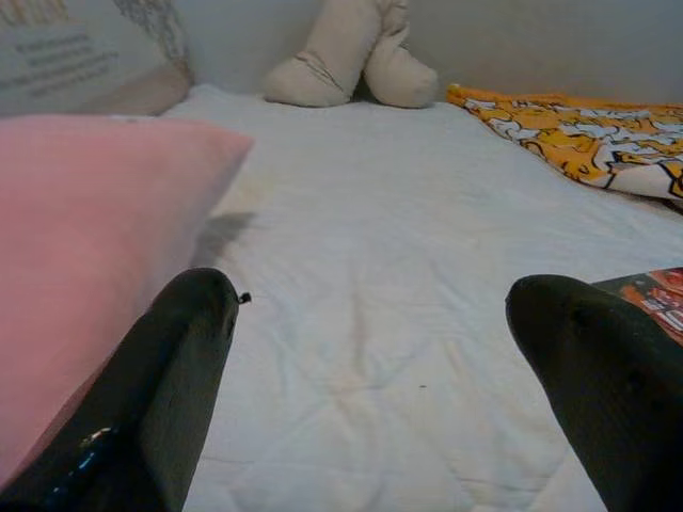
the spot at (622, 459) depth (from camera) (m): 0.069
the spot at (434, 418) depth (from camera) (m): 0.303
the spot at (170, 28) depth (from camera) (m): 1.213
